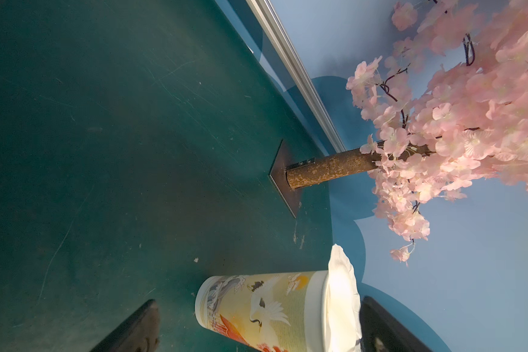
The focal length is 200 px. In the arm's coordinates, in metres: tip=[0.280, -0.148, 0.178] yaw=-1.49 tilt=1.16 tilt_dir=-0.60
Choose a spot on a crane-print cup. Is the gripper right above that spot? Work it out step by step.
Crane-print cup: at (264, 309)
Where the gripper would land: (109, 275)
Gap right in the image ≈ 0.092 m
Gap up in the image ≈ -0.030 m
Image right, in the arm's axes = (cos(yaw), sin(yaw)) = (cos(-1.49), sin(-1.49)) = (0.081, -0.997)
Image up, in the arm's axes = (-sin(yaw), cos(yaw)) = (0.997, 0.081)
Move = gap right · image right + gap up · image up = 0.092 · (0.081, -0.997) + (-0.030) · (0.997, 0.081) = (-0.022, -0.094) m
Goal = tip + move = (0.280, -0.148) + (-0.022, -0.094) = (0.258, -0.242) m
Distance to move = √((-0.022)² + (-0.094)²) = 0.097 m
Lined up (within 0.02 m)? 0.097 ≥ 0.02, so no
